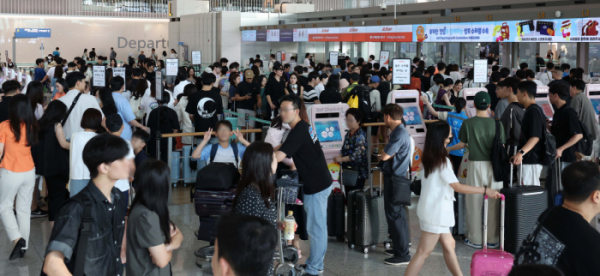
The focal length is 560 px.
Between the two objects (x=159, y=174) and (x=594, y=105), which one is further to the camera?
(x=594, y=105)

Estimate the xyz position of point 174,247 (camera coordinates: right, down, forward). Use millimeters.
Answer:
(-678, 591, 3039)

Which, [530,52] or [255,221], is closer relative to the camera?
[255,221]

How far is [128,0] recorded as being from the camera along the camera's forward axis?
36.5m

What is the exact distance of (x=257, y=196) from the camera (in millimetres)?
3682

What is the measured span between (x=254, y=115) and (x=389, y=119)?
5262 mm

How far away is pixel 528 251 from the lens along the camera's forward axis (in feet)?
8.49

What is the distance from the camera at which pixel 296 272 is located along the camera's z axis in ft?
16.2

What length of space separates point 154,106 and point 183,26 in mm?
24723

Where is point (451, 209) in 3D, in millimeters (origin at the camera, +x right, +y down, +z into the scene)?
(1157, 546, 4301)

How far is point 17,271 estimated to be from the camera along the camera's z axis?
16.4 ft

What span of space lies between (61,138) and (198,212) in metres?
1.66

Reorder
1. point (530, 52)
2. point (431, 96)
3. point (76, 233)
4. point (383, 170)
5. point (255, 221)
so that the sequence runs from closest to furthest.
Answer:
point (255, 221)
point (76, 233)
point (383, 170)
point (431, 96)
point (530, 52)

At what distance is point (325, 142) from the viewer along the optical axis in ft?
23.3

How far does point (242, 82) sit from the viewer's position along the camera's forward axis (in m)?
10.1

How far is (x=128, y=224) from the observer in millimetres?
2977

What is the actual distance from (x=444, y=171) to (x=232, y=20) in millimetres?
24681

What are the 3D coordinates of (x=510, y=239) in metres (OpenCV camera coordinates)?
(1.97, 0.95, 5.27)

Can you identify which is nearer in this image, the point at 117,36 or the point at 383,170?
the point at 383,170

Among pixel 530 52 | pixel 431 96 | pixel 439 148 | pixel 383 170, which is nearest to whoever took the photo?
pixel 439 148

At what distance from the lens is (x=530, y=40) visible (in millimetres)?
11211

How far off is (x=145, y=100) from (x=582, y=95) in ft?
20.1

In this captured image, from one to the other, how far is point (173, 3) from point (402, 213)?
29.8 m
